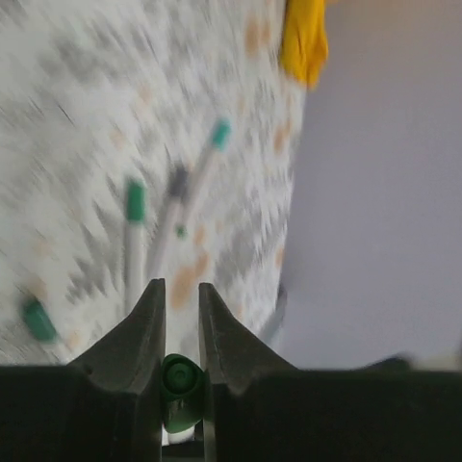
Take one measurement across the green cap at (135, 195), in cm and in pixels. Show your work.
Actual size ≈ 3.0 cm
Edge pixels: (135, 180), (135, 221)
Apparent size = 221 - 180 = 41 px
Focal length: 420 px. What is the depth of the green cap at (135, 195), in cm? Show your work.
Depth = focal length * actual size / apparent size = 420 * 3.0 / 41 = 30.7 cm
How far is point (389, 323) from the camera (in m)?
0.78
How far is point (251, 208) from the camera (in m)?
0.55
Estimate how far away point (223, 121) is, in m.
0.41
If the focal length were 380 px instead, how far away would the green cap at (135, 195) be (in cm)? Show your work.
Depth = focal length * actual size / apparent size = 380 * 3.0 / 41 = 27.8 cm
